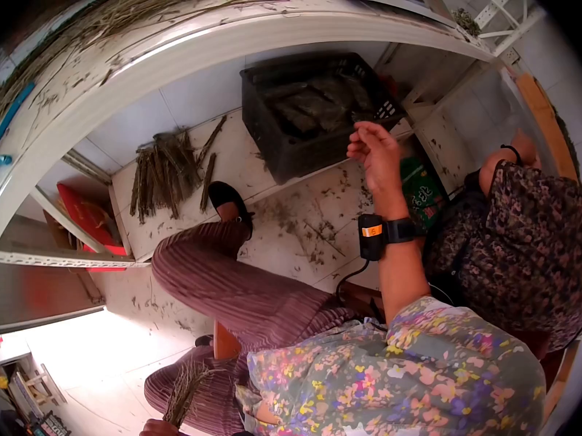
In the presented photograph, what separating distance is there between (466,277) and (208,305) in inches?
20.26

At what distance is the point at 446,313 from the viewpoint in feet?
0.687

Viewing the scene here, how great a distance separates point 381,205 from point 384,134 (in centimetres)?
12.1

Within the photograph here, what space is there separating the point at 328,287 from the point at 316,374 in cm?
74.9

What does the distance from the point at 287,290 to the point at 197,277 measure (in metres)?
0.152

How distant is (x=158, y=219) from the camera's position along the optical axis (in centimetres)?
72.5

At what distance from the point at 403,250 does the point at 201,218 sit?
670 mm

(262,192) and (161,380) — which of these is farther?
(262,192)

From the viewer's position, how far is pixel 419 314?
24.3 centimetres

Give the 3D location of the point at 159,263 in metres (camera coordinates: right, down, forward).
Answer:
(-0.231, 0.078, 0.338)

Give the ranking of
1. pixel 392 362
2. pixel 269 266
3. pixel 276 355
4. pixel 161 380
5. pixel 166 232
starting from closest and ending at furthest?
pixel 392 362, pixel 276 355, pixel 161 380, pixel 166 232, pixel 269 266

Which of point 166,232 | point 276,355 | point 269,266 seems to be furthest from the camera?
point 269,266

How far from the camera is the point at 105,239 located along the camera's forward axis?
601 mm

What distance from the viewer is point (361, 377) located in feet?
0.643

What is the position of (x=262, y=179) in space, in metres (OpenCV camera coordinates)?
(-0.105, -0.144, 0.815)

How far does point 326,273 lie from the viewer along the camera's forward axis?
3.164 ft

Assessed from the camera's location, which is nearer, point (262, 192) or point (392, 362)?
point (392, 362)

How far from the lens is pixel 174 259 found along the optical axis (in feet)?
1.119

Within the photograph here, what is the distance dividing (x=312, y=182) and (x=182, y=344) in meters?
0.958

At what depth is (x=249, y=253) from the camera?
92.0 cm

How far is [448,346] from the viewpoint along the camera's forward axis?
0.137 m

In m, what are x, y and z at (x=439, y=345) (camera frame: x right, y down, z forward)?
(0.138, 0.114, 0.147)

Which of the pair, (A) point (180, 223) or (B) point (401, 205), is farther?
(A) point (180, 223)
